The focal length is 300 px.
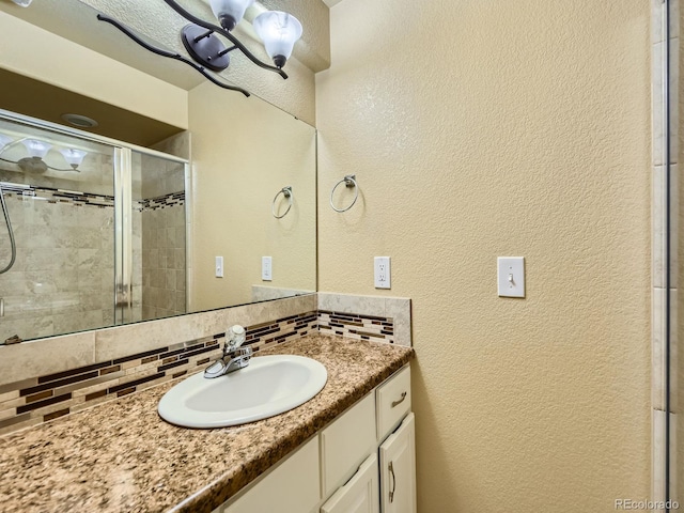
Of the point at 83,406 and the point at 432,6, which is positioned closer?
the point at 83,406

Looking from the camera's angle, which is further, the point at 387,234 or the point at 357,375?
the point at 387,234

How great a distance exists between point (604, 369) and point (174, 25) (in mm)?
1655

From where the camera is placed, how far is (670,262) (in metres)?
0.76

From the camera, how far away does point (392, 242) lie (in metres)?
1.23

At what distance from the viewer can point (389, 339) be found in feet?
4.00

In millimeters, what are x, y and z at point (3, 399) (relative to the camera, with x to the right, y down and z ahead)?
(-693, 292, 624)

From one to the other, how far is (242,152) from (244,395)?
0.92 m

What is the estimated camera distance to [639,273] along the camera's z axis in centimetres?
82

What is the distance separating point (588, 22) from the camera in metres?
0.88

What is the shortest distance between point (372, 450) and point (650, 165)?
3.62 ft

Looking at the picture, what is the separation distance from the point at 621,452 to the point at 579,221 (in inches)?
25.7

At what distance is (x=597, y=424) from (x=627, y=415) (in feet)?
0.26

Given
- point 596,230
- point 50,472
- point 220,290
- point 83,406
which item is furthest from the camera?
point 220,290

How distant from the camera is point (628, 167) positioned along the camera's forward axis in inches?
32.9

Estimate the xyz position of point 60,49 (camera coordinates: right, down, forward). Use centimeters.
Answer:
(-71, -52, 76)

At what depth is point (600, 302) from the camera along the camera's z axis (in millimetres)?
872

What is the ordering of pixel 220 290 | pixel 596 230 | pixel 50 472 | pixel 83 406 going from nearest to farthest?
pixel 50 472, pixel 83 406, pixel 596 230, pixel 220 290

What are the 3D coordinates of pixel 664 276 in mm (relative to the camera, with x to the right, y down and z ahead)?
(819, 50, 774)

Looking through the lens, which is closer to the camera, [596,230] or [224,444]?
[224,444]

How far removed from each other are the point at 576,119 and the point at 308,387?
1.10m

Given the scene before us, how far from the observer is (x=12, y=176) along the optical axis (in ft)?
2.24

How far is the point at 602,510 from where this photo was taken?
871mm
